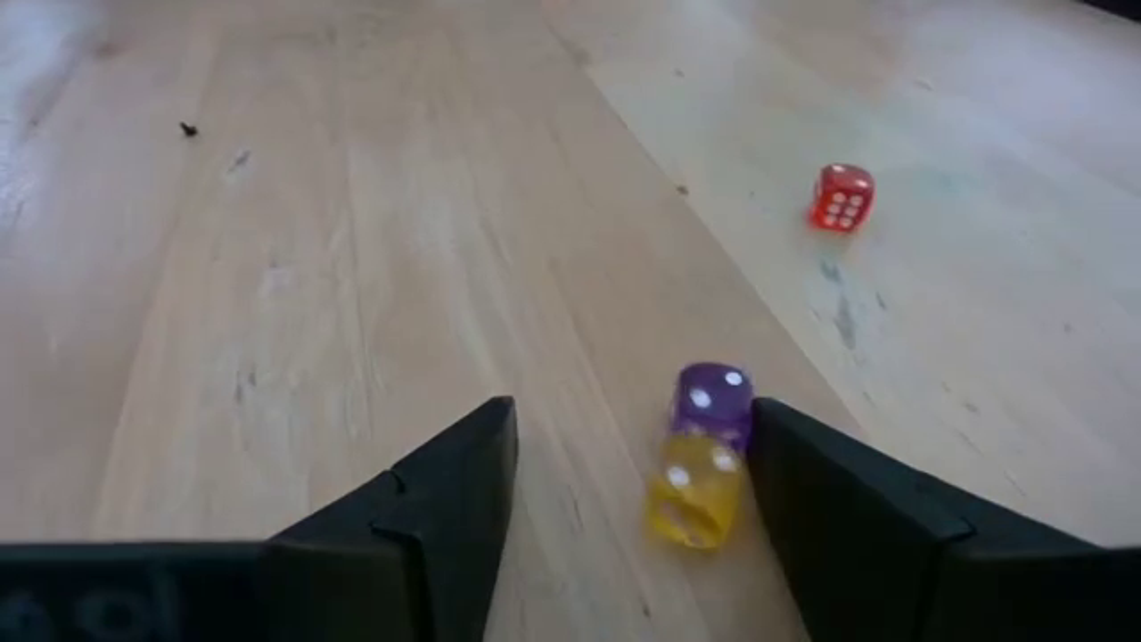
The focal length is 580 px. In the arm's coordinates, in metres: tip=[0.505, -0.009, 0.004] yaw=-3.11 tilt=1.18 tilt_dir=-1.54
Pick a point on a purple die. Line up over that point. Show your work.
Purple die: pixel (717, 386)
Spot straight below the gripper: (628, 424)
Gap right in the image ≈ 0.016 m
Gap up in the image ≈ 0.000 m
Image right, in the arm's axes = (cos(yaw), sin(yaw)) = (cos(-3.11), sin(-3.11)) = (-1.000, -0.032)
Image up, in the arm's axes = (-sin(yaw), cos(yaw)) = (0.032, -1.000)
Move = gap right × image right + gap up × image up = 0.016 × (-1.000, -0.032) + 0.000 × (0.032, -1.000) = (-0.016, -0.001) m
Target = tip + move = (0.505, -0.009) + (-0.016, -0.001) = (0.489, -0.010) m
Distance to move = √((-0.016)² + (-0.001)²) = 0.016 m
Lined up before the move (within 0.02 m)? 0.016 < 0.02, so yes
